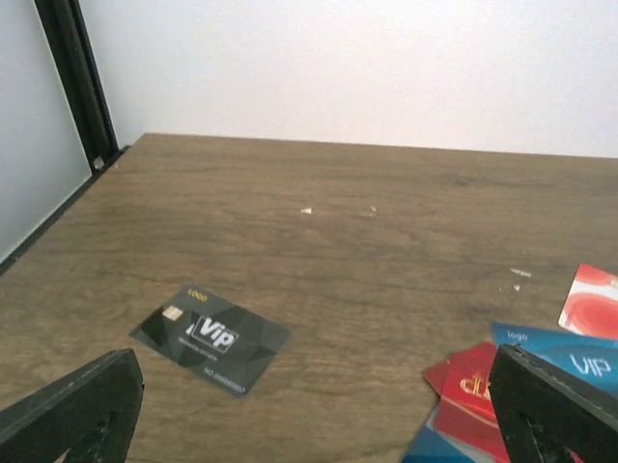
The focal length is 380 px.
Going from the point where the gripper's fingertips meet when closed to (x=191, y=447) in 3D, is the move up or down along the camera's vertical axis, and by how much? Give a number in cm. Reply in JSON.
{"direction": "down", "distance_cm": 6.7}

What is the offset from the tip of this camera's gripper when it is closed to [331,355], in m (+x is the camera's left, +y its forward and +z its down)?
(-0.011, 0.130, 0.037)

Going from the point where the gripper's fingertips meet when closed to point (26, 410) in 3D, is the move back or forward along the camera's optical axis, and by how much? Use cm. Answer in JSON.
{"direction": "back", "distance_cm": 3.3}

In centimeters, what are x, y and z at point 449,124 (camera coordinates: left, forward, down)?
(-16.8, 46.5, -13.6)

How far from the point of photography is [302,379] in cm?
21.1

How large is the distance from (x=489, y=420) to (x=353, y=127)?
1.185ft

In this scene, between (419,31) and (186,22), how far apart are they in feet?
0.828

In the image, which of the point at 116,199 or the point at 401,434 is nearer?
the point at 401,434

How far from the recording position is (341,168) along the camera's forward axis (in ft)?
1.389

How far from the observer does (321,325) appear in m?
0.242

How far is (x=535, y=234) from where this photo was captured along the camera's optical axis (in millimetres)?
335

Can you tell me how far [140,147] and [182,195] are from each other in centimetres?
13.3

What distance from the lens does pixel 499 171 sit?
1.435ft

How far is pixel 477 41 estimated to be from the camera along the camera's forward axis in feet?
1.343

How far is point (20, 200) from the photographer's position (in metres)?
0.365

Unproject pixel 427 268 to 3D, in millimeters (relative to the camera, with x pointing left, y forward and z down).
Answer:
(-88, 293, 26)

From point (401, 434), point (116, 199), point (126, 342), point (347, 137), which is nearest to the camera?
point (401, 434)

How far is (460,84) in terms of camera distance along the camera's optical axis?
0.436 m

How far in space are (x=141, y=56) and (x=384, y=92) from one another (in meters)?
0.283

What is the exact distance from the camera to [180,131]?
480 millimetres

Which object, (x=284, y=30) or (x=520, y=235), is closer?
(x=520, y=235)

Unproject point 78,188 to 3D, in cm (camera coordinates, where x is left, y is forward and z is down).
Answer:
(28.4, 45.5, -5.6)

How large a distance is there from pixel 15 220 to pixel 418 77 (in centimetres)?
44.6

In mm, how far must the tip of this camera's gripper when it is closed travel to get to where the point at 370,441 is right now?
115

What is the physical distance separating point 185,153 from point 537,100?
0.418 meters

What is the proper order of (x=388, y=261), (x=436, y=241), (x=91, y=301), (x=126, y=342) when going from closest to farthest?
(x=126, y=342), (x=91, y=301), (x=388, y=261), (x=436, y=241)
